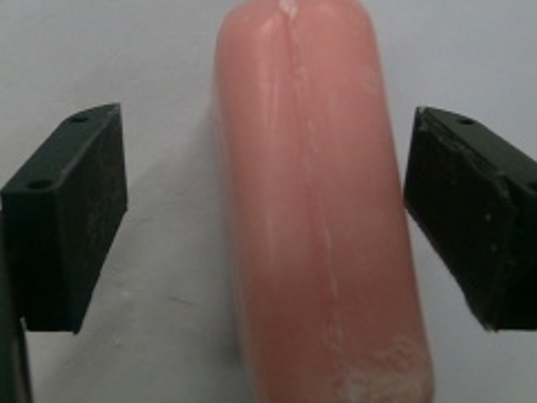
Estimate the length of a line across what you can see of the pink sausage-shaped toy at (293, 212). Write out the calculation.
Actual size ≈ 2.9 cm
Opposite edges: (230, 223), (399, 194)
Apparent size = √((399 - 230)² + (223 - 194)²) = 171 px
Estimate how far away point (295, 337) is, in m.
0.076
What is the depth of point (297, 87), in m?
0.080
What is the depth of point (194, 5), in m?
0.138
